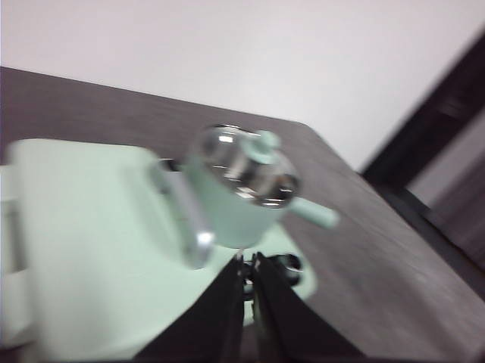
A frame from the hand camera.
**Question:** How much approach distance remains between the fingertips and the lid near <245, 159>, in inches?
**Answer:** 12.7

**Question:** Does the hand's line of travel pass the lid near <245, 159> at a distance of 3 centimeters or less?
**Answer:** no

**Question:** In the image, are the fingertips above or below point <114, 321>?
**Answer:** above

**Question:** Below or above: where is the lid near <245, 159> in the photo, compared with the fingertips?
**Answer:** above

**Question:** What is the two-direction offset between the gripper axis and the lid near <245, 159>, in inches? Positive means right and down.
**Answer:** -0.2, 2.3

